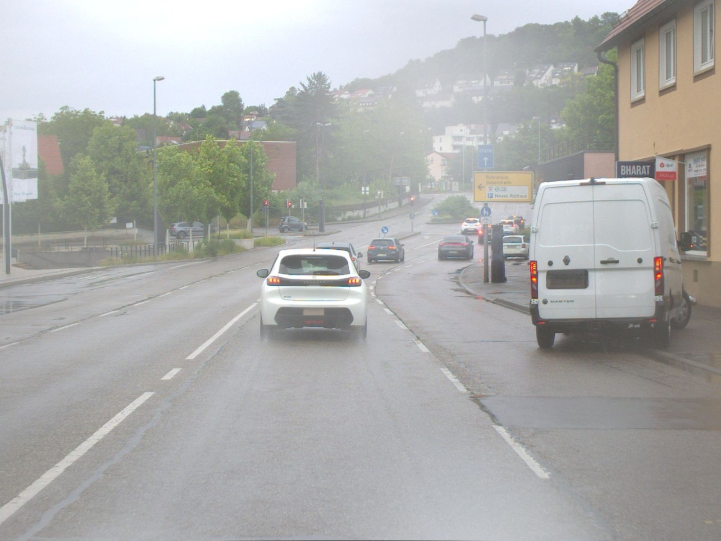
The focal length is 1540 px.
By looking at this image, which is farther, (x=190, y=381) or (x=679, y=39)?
(x=679, y=39)

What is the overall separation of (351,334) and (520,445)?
11.7 m

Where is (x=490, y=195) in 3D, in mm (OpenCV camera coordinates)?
(4960, -2852, 59139)

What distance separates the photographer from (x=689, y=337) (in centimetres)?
2433

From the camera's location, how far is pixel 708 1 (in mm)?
33823

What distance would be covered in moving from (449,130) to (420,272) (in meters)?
5.49

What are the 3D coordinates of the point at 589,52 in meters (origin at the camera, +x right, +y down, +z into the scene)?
(8.63, -8.19, 58.32)

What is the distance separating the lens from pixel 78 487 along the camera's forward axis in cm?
961

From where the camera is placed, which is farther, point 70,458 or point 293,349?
point 293,349

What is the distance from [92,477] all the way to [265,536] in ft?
7.30

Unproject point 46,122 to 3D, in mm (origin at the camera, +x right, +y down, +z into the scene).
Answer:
(-16145, -7554, 79061)

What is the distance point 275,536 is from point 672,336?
1516 centimetres

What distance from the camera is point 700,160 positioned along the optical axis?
35.1 m

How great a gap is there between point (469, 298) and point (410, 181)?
5016 millimetres

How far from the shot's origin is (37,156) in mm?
78723

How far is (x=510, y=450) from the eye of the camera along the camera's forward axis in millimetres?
11620

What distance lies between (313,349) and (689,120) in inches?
679

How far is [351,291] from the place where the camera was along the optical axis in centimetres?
2350

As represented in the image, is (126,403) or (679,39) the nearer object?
(126,403)

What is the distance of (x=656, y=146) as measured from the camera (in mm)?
39723

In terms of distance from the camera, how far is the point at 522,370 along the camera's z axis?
60.8ft

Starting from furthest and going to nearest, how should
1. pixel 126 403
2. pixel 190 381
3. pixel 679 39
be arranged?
pixel 679 39 > pixel 190 381 > pixel 126 403

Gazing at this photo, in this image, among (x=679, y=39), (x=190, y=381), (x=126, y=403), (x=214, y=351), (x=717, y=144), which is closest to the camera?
(x=126, y=403)
